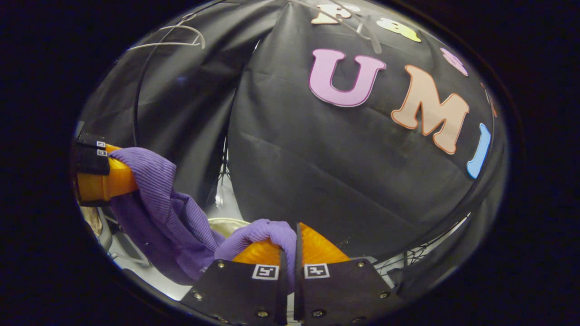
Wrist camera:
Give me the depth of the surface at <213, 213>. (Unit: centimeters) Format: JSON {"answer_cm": 87.9}
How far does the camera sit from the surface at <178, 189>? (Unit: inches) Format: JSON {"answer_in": 24.1}
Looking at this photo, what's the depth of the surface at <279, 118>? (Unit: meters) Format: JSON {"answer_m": 0.607}
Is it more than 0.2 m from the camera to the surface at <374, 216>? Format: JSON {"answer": true}
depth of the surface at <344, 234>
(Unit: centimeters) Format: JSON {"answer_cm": 64.3}
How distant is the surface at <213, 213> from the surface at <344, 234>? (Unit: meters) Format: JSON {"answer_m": 0.864}
